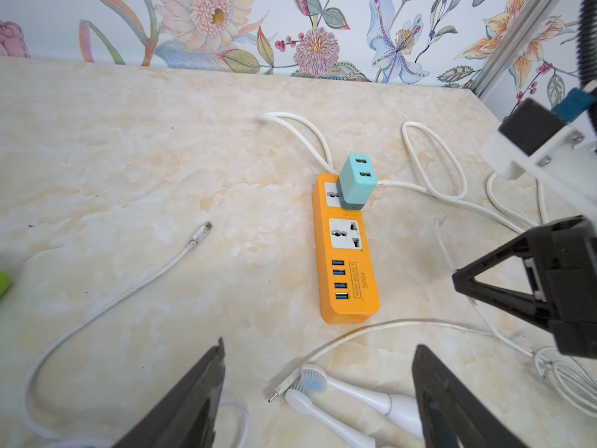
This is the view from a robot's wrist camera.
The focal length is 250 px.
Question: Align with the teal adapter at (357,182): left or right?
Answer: right

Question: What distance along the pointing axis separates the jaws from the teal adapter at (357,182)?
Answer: 18.0 cm

